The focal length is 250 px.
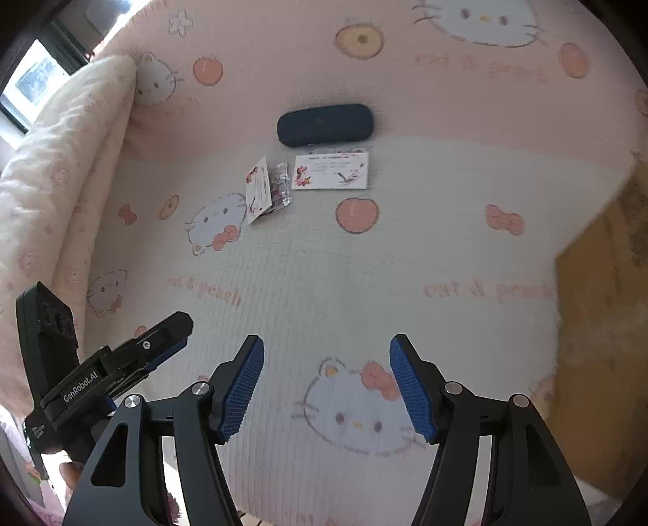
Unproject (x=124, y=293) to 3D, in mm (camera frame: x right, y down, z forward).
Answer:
(-430, 45, 403)

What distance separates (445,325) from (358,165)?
23.2 cm

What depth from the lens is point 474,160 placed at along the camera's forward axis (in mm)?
284

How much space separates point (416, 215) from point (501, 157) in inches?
7.20

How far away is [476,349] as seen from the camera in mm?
220

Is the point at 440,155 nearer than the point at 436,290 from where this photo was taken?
No

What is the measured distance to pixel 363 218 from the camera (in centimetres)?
30.6

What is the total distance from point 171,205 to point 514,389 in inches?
25.60

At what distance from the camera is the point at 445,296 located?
248 millimetres

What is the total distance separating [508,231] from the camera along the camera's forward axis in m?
0.245

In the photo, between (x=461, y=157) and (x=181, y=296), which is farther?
(x=181, y=296)

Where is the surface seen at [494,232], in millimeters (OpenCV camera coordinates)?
(206, -50, 250)

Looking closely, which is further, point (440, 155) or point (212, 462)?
point (440, 155)

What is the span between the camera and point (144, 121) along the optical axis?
39.1 centimetres

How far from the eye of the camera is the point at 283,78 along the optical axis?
0.308m

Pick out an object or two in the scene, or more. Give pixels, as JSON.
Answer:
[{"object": "dark blue glasses case", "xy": [325, 124]}, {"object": "rolled cream quilt", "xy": [57, 170]}, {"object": "brown cardboard box", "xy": [600, 344]}, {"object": "small clear patterned packet", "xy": [280, 185]}, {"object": "window", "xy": [37, 81]}]

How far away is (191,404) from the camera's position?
0.065 metres

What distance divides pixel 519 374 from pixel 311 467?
0.255m
